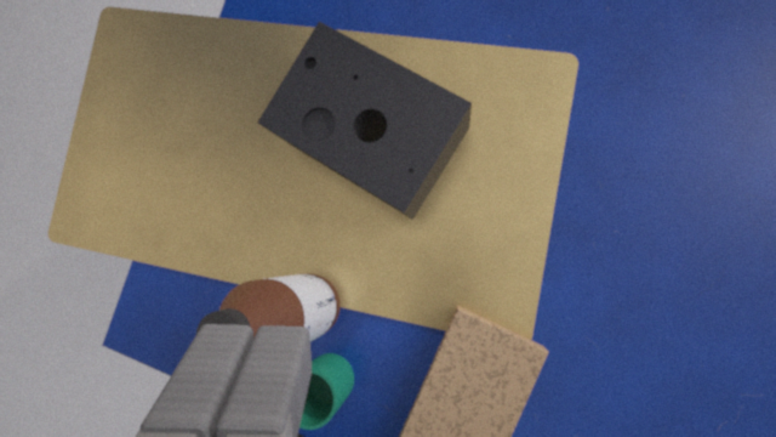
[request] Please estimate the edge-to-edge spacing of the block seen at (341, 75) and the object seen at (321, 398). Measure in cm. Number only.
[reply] 15.1
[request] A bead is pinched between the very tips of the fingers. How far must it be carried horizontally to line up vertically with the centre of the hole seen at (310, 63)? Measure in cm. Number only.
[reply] 20.5
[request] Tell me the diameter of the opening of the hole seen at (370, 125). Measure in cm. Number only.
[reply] 2.9
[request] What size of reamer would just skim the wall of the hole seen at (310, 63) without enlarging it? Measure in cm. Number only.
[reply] 1.2
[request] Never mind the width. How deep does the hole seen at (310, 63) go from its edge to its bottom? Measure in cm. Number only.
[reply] 0.7
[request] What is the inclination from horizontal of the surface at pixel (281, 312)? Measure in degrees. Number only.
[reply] 61
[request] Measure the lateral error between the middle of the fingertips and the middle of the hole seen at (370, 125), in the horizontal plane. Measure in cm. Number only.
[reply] 13.2
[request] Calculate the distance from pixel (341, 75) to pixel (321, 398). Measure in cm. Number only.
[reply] 30.1
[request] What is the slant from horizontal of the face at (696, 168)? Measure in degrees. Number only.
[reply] 0
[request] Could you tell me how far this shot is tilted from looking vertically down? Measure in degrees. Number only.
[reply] 11
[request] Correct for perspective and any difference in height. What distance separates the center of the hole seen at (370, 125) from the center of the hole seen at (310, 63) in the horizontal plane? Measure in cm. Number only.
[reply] 8.0
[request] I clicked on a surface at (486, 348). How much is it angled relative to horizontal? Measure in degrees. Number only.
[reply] 0
